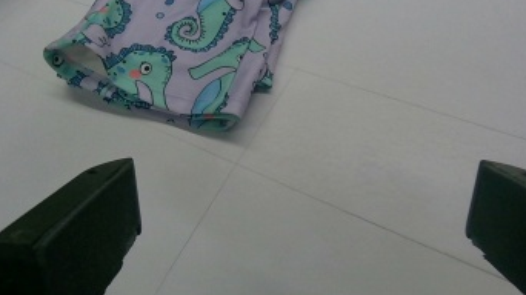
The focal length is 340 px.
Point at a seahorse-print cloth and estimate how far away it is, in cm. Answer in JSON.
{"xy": [180, 31], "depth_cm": 26.8}
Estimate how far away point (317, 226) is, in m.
0.195
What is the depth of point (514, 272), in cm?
7.8
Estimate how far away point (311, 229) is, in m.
0.195
